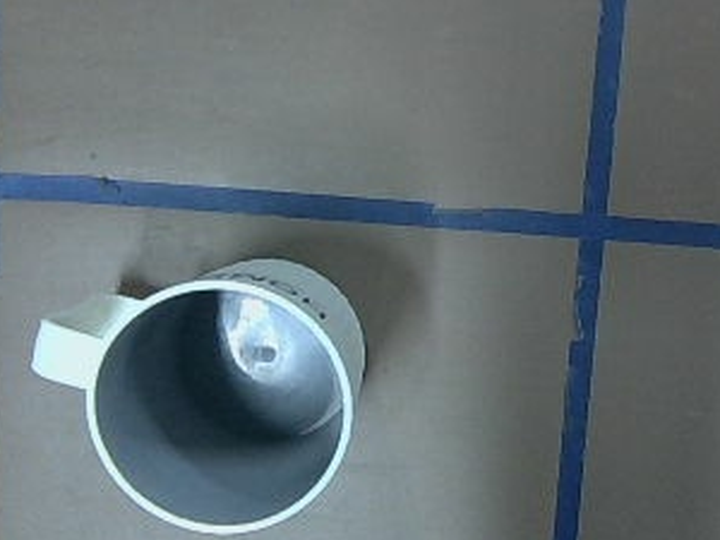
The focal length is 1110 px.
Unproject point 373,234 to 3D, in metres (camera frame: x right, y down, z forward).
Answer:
(0.005, -0.014, 0.444)

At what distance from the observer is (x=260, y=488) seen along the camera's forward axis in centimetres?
39.8

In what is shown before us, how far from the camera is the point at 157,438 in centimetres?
40.7

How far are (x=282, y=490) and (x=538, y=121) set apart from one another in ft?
0.564

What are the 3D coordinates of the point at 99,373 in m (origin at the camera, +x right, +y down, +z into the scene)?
(-0.082, 0.033, 0.365)

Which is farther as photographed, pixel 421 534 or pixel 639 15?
pixel 421 534

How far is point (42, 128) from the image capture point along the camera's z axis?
449 millimetres

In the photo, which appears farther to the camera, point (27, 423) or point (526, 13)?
point (27, 423)

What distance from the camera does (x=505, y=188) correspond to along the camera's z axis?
17.23 inches

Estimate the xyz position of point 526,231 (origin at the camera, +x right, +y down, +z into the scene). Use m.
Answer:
(0.066, -0.015, 0.439)

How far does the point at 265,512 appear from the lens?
0.372 meters

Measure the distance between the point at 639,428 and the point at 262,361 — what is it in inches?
6.12

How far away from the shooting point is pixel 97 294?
436mm

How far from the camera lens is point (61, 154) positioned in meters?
0.450

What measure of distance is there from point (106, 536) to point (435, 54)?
0.236 meters

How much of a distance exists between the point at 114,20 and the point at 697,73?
22.6cm

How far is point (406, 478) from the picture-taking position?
45.5cm

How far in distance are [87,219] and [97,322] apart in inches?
2.13

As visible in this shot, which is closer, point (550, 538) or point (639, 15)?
point (639, 15)

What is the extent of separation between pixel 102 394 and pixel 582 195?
19.5 cm

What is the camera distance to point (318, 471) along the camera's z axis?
377 millimetres
